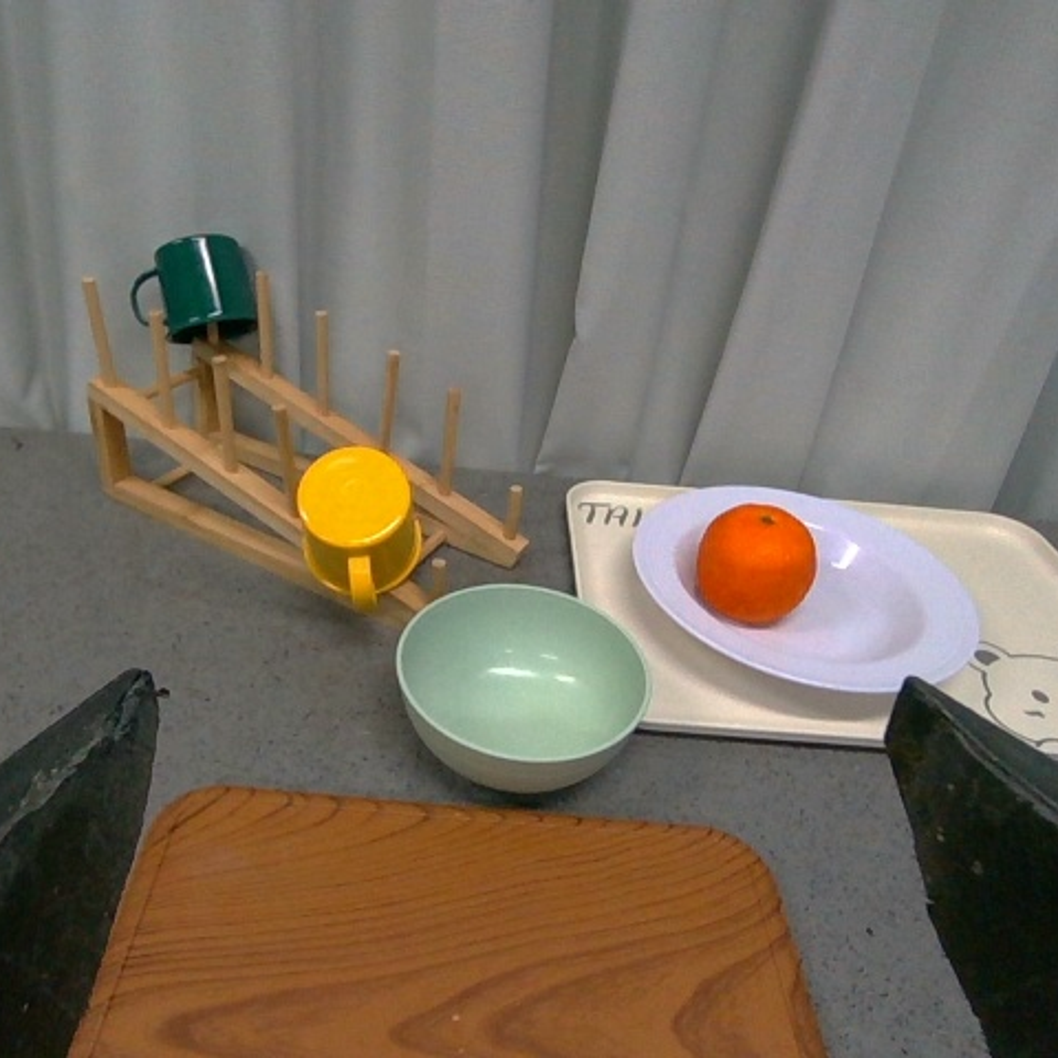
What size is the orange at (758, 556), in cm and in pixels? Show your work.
True size ~ 7.9 cm
Edge pixels: (728, 618), (782, 509)
Size in pixels = sqrt((782 - 728)**2 + (618 - 509)**2) = 122 px
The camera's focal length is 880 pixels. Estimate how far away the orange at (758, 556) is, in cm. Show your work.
Distance from the camera = focal length * true size / size in pixels = 880 * 7.9 / 122 = 57.0 cm
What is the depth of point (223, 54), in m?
0.625
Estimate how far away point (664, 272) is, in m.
0.660
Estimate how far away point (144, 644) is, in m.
0.559
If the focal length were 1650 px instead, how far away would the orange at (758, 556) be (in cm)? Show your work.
Distance from the camera = focal length * true size / size in pixels = 1650 * 7.9 / 122 = 106.8 cm
